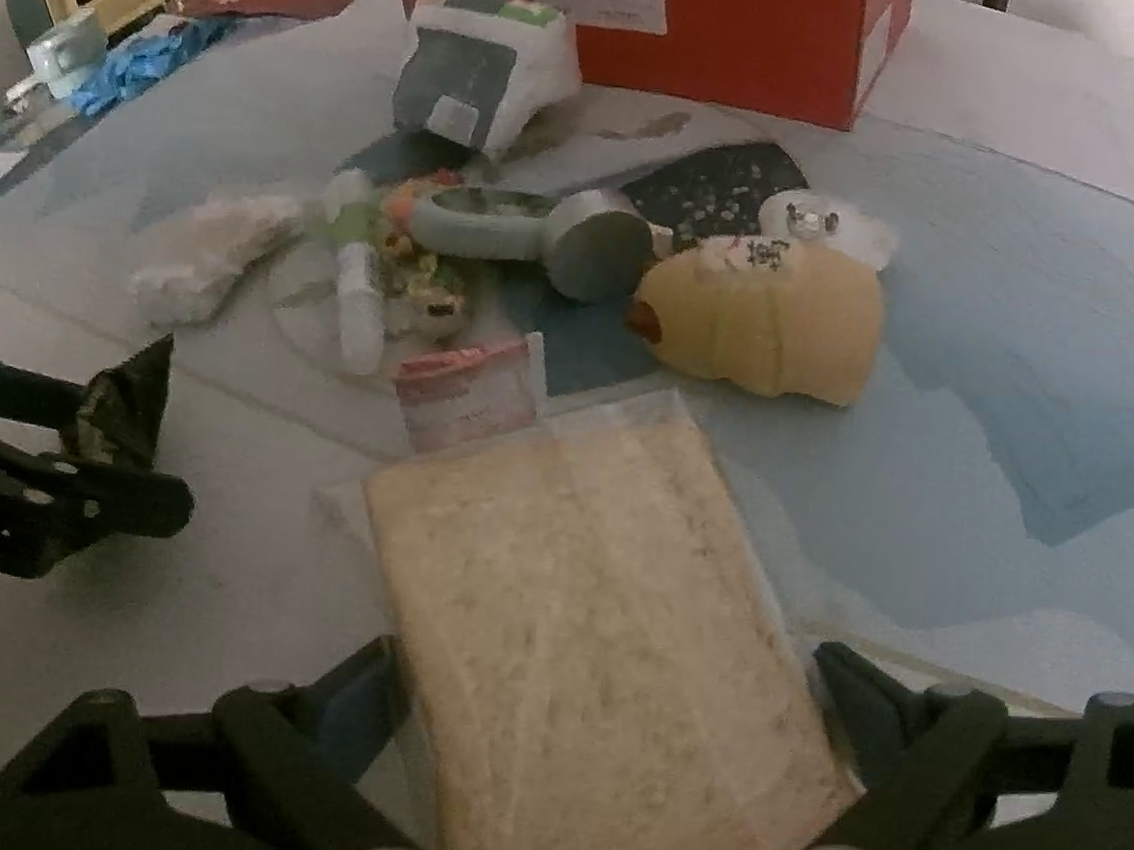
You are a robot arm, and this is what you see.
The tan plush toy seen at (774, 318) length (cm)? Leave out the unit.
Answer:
7.2
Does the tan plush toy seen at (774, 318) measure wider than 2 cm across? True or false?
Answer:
True.
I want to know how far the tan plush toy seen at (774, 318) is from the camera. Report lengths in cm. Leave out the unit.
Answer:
20.5
